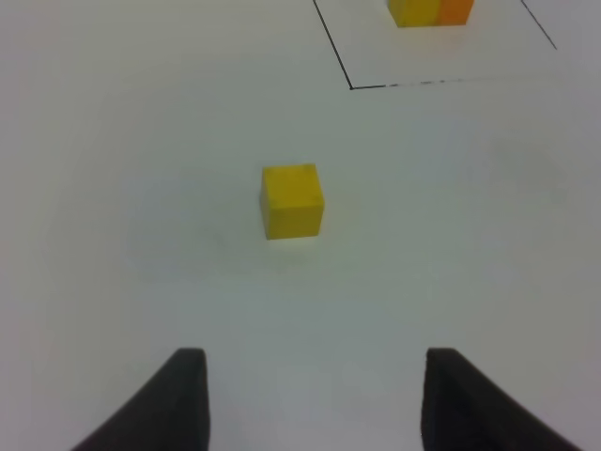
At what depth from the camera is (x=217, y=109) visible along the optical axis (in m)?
0.486

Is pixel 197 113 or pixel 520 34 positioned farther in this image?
pixel 520 34

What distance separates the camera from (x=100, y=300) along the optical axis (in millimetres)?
374

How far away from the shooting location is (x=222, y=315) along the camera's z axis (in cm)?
37.2

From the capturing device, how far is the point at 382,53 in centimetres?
54.7

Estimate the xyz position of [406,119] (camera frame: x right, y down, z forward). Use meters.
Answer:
(0.092, -0.088, 0.492)

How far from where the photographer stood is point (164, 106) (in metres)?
0.485

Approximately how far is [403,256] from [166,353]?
0.175 meters

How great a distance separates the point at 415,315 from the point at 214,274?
13.8cm

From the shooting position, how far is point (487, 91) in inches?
20.53

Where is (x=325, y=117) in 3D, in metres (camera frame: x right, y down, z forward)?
(0.022, -0.089, 0.487)

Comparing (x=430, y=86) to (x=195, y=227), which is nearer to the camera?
(x=195, y=227)

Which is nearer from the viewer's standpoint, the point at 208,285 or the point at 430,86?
the point at 208,285

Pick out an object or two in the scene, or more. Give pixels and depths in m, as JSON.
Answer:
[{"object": "template", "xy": [433, 53], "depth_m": 0.551}, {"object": "yellow cube", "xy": [292, 199], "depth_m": 0.380}]

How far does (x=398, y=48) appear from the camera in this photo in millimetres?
552

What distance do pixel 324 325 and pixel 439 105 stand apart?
241 mm

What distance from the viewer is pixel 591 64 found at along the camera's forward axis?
1.813ft

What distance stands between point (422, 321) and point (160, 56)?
33.3 centimetres
